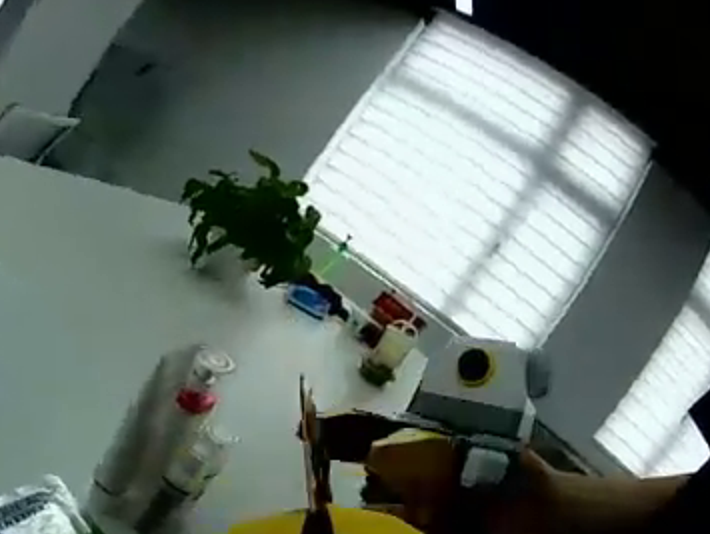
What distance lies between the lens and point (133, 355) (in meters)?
0.53

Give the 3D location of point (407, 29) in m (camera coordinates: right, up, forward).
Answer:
(0.406, 1.663, 2.603)

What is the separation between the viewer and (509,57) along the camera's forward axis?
244.7cm

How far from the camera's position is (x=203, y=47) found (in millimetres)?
2845

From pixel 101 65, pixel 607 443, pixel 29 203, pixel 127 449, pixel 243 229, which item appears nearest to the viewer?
pixel 127 449

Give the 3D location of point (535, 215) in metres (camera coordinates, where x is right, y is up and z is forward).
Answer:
(1.094, 0.332, 2.388)

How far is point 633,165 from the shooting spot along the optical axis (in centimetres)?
221.7

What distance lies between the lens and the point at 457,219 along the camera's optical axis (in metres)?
2.50

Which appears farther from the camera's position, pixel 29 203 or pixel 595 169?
pixel 595 169

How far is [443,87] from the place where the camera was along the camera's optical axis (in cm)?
255.1

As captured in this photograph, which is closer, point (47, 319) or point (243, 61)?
point (47, 319)

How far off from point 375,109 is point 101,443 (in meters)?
2.63

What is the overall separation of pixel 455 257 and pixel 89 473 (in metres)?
2.36

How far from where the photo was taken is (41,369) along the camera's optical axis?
0.37 metres

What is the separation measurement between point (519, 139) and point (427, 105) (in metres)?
0.62

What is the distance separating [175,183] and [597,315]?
292.9 cm

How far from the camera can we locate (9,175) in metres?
0.76
